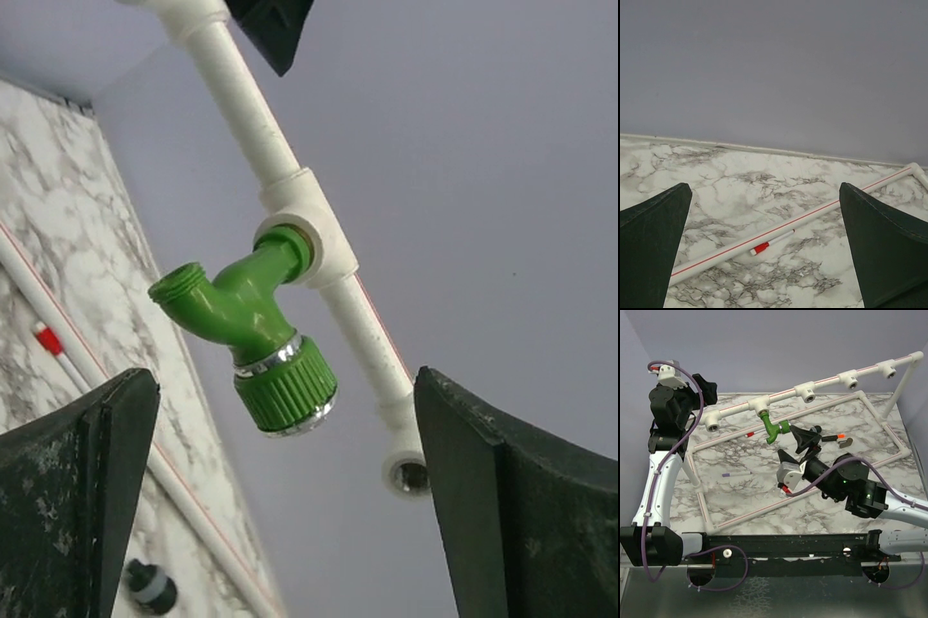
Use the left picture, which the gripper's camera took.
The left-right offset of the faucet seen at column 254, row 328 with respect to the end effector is 12 millimetres left.
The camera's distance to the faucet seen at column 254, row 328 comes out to 191 millimetres.
